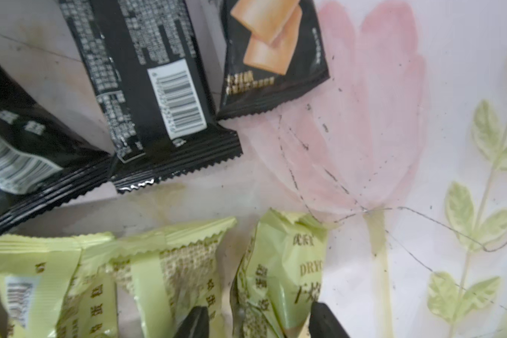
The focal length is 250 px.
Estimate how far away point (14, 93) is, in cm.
9.2
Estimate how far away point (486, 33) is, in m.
0.14
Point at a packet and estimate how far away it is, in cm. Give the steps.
Position in the image: (276, 285)
Opposite edges: (231, 287), (306, 319)
Size in pixels = sqrt((306 - 231)^2 + (319 - 287)^2) = 82 px
Actual size ≈ 3.4 cm
Depth = focal length * actual size / size in pixels = 250 * 3.4 / 82 = 10.4 cm
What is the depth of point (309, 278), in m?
0.10
